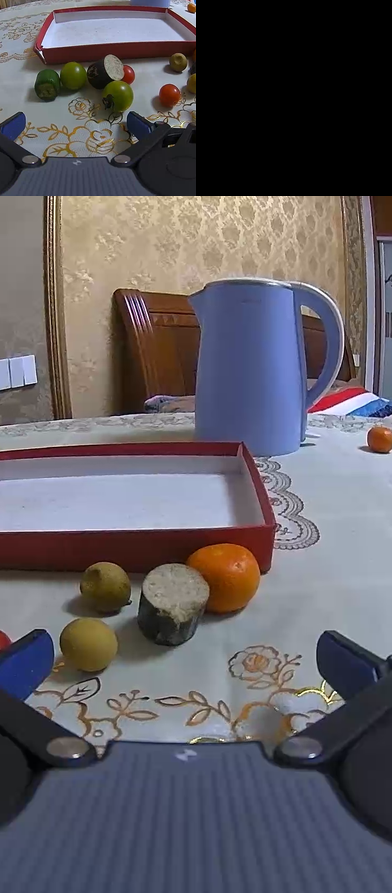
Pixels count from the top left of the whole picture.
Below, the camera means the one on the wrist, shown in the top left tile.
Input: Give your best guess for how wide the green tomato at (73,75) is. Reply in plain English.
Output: The green tomato at (73,75) measures 32 millimetres across.
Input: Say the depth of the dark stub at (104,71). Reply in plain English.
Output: In camera coordinates, the dark stub at (104,71) has a depth of 169 millimetres.
